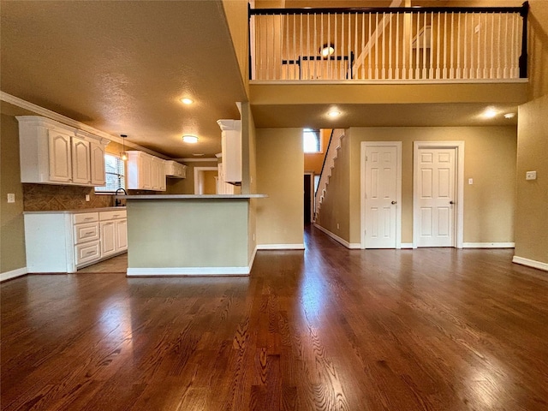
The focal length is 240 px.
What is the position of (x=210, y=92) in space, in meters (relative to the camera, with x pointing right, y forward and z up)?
(-0.76, 2.91, 1.36)

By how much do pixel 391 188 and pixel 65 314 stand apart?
494 centimetres

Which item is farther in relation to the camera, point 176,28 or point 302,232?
point 302,232

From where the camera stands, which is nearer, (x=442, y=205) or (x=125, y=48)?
(x=125, y=48)

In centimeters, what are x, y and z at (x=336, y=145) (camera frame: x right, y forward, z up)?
(144, 564, 138)

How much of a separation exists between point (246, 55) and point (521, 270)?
4579 millimetres

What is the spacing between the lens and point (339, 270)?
3.33 m

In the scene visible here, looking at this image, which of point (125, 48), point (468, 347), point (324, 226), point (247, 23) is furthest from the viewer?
point (324, 226)

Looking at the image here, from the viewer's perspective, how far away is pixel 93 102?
321 cm

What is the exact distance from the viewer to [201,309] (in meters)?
2.17

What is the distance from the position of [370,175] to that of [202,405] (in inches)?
173

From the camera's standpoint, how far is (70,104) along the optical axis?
3.31 metres

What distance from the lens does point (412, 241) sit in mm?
4727

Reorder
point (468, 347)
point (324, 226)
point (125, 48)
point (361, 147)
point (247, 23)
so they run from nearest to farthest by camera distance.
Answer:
1. point (468, 347)
2. point (125, 48)
3. point (247, 23)
4. point (361, 147)
5. point (324, 226)

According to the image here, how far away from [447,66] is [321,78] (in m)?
2.84

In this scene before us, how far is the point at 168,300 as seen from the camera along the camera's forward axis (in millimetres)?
2361

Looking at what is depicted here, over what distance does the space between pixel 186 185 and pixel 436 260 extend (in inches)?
274

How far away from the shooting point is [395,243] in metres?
4.71

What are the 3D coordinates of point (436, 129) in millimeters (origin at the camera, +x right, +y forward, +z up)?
(3064, 4605, 1431)

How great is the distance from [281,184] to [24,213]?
382cm

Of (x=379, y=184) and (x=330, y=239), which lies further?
(x=330, y=239)

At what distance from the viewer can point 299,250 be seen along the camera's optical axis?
465 centimetres

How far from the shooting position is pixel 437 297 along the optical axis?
2.39 m
